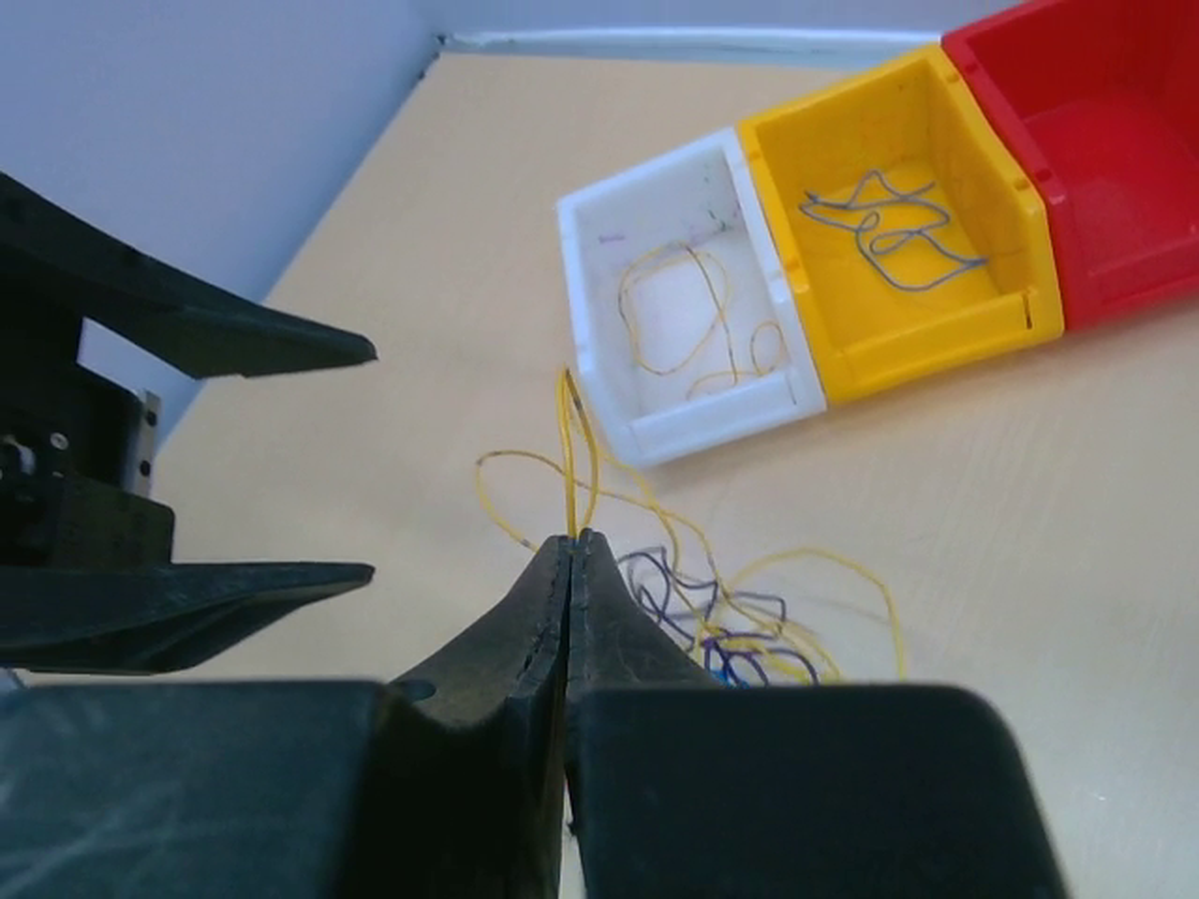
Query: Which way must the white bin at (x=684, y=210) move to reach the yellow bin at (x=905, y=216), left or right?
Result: Right
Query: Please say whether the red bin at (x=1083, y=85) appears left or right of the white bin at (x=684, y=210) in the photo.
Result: Right
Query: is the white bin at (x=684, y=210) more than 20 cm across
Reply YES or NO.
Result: NO
